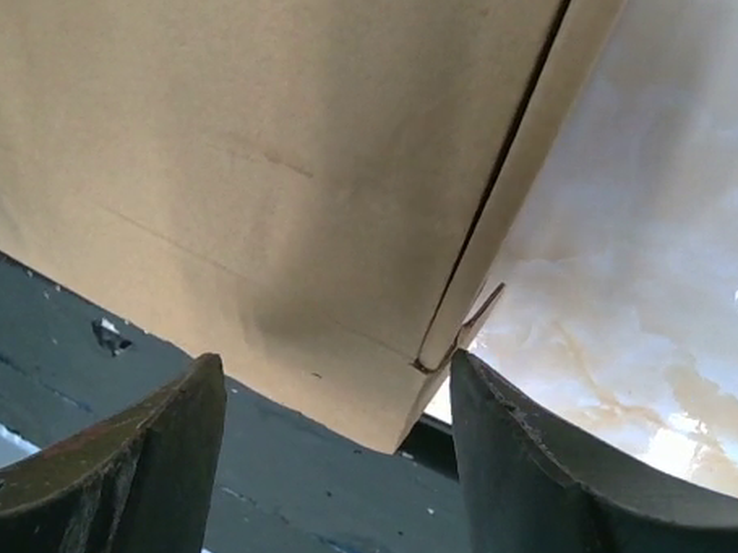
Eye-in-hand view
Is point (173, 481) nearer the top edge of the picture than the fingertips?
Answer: no
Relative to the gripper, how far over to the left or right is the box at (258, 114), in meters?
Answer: left 0.013 meters
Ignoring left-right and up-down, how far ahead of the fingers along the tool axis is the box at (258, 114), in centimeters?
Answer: 1.3 centimeters
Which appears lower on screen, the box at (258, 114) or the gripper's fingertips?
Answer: the gripper's fingertips
